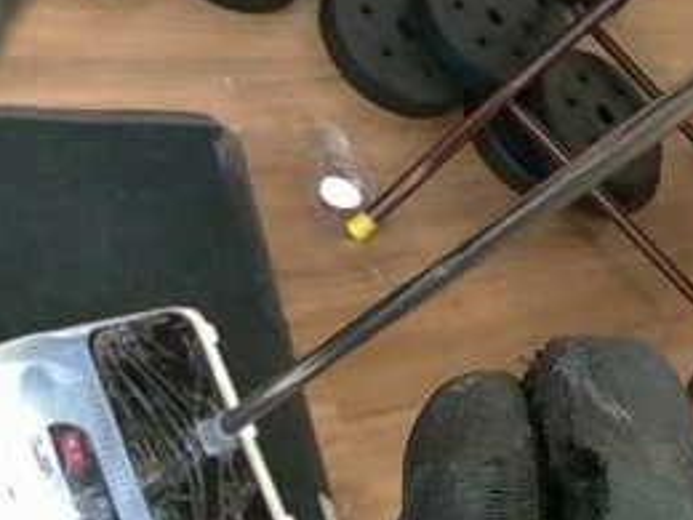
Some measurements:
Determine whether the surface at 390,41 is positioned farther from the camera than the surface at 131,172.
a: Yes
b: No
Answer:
a
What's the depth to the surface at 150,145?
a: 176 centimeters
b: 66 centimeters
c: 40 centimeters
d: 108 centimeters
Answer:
d
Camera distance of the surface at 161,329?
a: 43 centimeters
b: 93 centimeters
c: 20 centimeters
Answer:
b
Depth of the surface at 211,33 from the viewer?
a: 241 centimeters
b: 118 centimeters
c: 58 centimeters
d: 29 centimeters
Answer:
b
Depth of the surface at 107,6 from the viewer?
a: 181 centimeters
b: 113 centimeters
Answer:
b
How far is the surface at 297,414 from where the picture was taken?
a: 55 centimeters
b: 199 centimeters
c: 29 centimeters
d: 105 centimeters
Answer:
d
